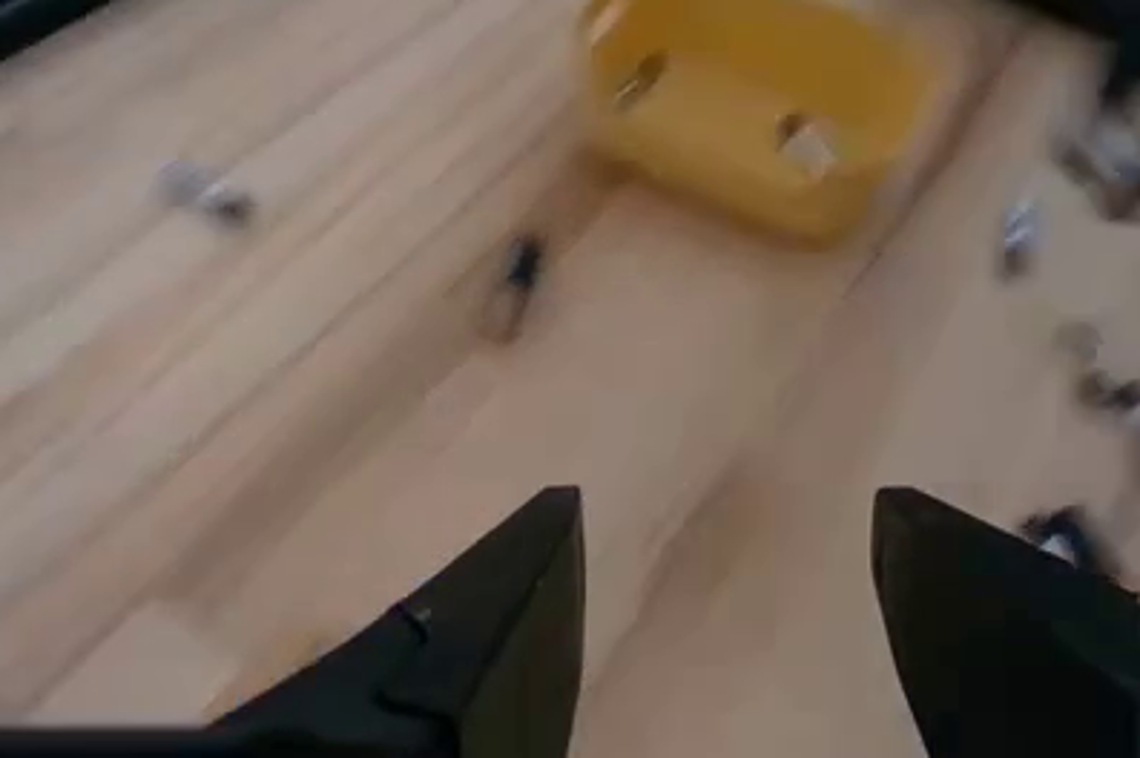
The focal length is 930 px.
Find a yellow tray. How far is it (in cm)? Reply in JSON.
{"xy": [756, 93], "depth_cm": 47.4}
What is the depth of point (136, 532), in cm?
31.2
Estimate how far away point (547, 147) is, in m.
0.441
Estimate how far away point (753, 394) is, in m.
0.375
